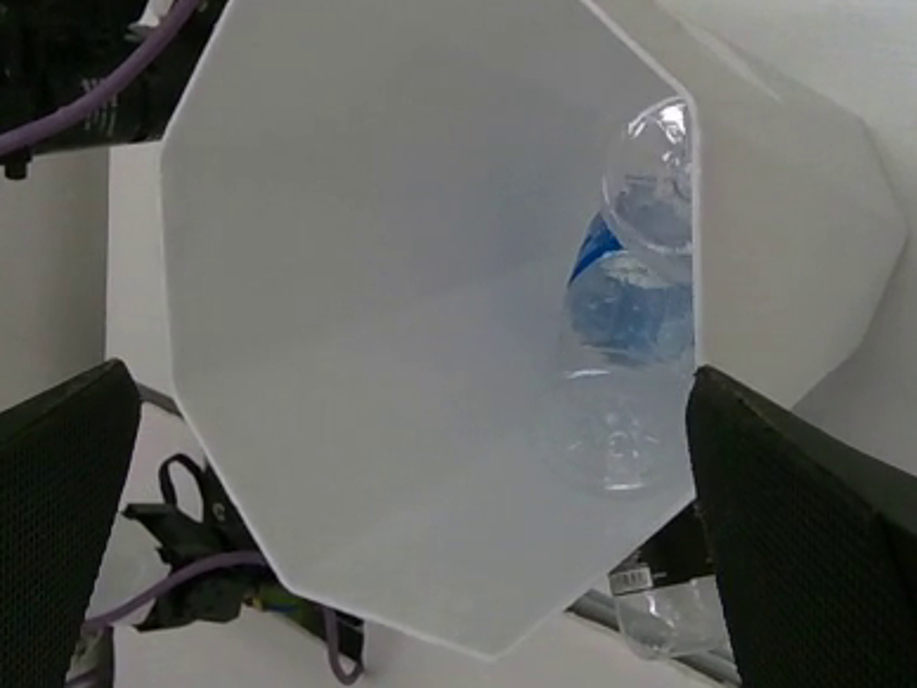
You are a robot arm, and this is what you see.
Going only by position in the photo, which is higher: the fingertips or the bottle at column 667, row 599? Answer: The fingertips are higher in the photo.
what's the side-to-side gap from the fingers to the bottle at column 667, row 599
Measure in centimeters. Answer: Roughly 11.6 centimeters right for the bottle at column 667, row 599.
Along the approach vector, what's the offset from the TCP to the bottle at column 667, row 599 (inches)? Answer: About 3.4 inches along the axis.
